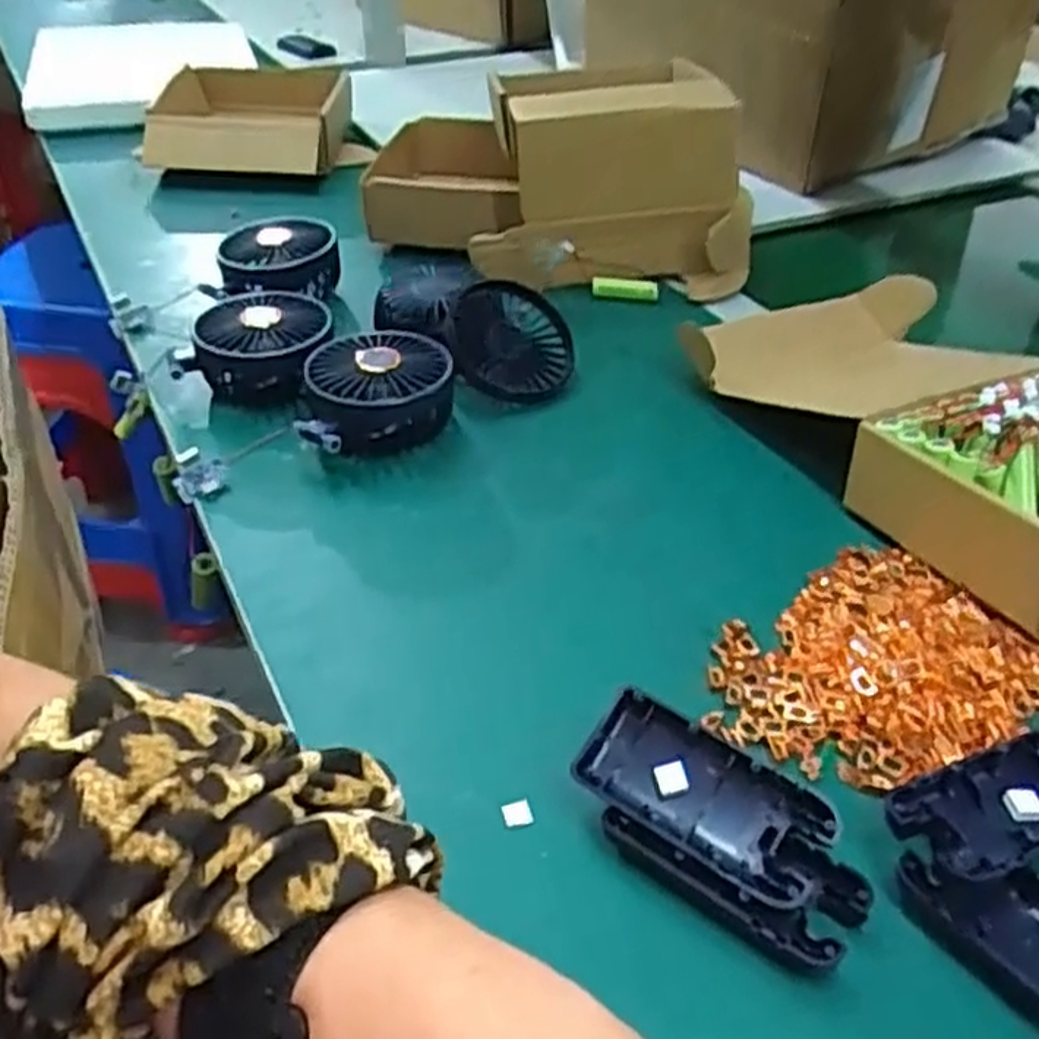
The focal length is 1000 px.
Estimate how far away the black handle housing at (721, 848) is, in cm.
37.0
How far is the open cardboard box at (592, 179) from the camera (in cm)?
74.6
